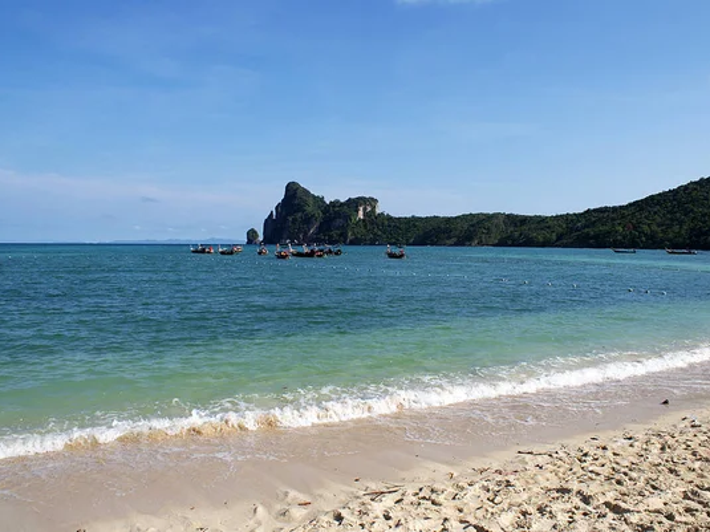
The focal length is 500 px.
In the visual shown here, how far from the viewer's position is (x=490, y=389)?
414 inches

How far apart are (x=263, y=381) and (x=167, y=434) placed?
3.15 m

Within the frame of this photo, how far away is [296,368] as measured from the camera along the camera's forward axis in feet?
40.1

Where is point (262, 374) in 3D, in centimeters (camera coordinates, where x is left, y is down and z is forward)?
(215, 253, 1163)

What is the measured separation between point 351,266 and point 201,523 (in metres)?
66.3

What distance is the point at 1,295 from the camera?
2980cm

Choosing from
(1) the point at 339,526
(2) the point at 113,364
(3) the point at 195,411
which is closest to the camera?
(1) the point at 339,526

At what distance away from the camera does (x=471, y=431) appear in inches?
316

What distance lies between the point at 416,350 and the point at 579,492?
29.3 feet

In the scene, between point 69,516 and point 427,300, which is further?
point 427,300

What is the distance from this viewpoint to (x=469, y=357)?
1345 centimetres

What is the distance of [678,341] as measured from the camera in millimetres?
15917

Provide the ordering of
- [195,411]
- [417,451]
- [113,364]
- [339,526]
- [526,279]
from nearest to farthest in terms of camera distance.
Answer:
[339,526] < [417,451] < [195,411] < [113,364] < [526,279]

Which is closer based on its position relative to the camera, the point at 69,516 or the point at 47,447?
the point at 69,516

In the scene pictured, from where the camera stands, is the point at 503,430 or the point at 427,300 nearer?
the point at 503,430

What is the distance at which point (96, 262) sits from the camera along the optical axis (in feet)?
262

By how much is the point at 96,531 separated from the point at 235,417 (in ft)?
11.3

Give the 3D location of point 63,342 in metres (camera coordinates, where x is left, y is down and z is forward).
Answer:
(8.92, 2.36, 15.46)

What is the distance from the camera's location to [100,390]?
1034 cm

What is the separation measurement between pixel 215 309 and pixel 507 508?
20286 mm

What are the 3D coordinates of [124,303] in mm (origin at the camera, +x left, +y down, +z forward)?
(11988, 1946, 26188)

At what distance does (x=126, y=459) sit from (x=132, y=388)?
3775 millimetres

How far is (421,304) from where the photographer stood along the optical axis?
86.2 feet
